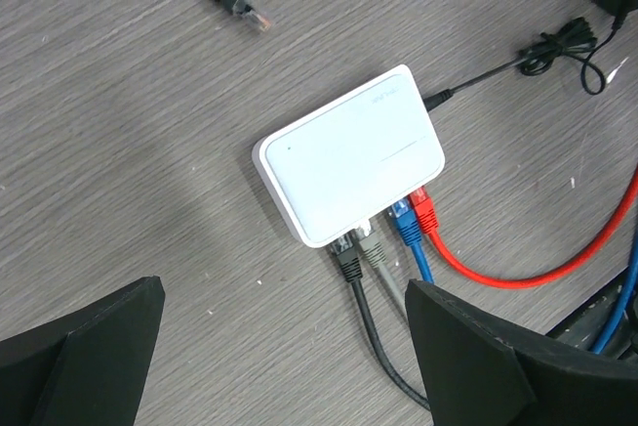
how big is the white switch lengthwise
106 millimeters.
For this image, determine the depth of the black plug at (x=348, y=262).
258 millimeters.
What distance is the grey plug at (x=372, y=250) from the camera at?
263 millimeters.
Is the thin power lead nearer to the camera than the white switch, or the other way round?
The white switch.
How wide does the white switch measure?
69 millimeters.
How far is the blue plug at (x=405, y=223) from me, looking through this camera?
265 millimeters.
